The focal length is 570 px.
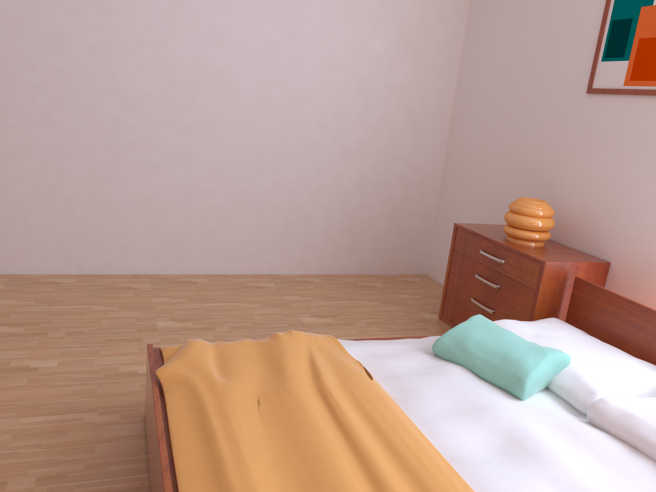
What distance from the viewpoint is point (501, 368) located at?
2059mm

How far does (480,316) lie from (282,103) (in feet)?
6.92

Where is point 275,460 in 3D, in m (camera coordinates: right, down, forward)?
(-0.14, 0.56, 1.49)

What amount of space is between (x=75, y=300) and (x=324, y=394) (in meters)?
2.01

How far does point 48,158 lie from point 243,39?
140 centimetres

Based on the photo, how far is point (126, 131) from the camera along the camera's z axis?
352 centimetres

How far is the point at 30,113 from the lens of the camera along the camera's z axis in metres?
3.31

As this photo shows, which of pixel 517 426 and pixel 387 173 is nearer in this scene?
pixel 517 426

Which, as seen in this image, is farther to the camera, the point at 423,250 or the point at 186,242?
the point at 423,250

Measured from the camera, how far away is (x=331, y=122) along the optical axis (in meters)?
3.95

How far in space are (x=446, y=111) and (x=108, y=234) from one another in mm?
2537

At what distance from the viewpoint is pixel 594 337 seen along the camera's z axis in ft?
8.13

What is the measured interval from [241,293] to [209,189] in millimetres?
733

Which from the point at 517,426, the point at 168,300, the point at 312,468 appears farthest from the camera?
the point at 168,300

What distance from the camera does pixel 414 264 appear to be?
449cm

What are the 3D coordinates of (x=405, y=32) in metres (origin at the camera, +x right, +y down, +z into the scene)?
(0.54, -1.49, 3.95)

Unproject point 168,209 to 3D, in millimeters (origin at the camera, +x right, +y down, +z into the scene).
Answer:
(-1045, -242, 3730)

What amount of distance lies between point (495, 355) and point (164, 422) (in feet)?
3.91

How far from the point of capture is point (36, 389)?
228 centimetres

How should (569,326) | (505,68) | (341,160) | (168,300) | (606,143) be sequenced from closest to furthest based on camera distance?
(569,326) < (606,143) < (168,300) < (505,68) < (341,160)

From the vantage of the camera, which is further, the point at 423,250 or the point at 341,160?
the point at 423,250

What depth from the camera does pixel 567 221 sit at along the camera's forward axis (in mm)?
3139

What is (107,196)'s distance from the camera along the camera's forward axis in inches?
141
